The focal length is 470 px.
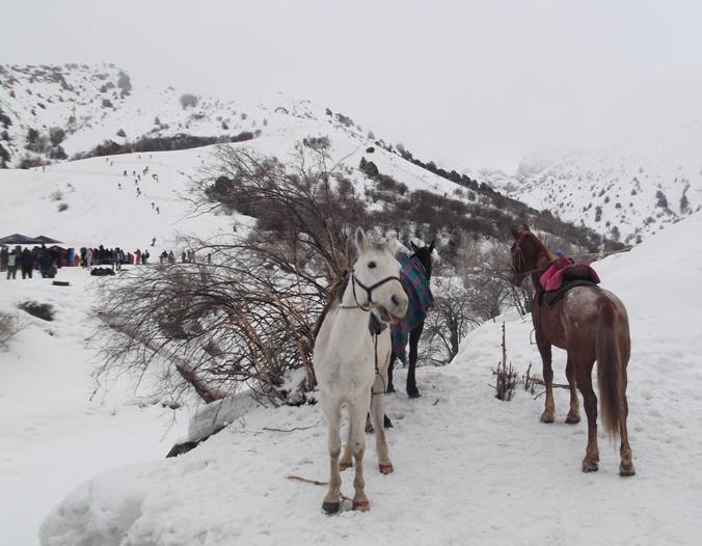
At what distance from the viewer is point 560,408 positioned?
553cm

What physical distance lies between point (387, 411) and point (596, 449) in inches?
94.7

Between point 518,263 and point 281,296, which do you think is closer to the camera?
point 518,263

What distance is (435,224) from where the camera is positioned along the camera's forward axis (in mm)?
38562

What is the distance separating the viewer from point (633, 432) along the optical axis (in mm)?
4734

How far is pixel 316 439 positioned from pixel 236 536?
71.1 inches

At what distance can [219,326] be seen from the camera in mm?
6863

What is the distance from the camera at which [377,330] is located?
4172mm

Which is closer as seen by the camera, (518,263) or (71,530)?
(71,530)

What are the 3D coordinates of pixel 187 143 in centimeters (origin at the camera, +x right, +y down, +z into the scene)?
(-2605, -2059, 7419)

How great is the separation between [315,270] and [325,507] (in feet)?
14.5

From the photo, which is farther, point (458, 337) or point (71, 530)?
point (458, 337)

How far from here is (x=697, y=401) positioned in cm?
526

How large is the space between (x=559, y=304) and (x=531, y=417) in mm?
1525

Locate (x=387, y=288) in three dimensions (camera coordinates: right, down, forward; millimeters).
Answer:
(256, 104, 3229)

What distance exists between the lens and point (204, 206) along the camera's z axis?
7277 millimetres

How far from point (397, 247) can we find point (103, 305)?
14.8ft

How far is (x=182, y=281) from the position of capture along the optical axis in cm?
678

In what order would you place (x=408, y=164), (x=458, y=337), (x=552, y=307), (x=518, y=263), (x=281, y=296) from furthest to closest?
(x=408, y=164)
(x=458, y=337)
(x=281, y=296)
(x=518, y=263)
(x=552, y=307)

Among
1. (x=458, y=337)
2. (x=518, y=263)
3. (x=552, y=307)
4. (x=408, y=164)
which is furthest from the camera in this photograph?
(x=408, y=164)

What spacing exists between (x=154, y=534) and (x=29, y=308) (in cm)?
1850

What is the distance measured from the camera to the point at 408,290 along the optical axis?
18.6 feet

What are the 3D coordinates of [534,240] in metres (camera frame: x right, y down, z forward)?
(2.27, -0.41, 5.77)
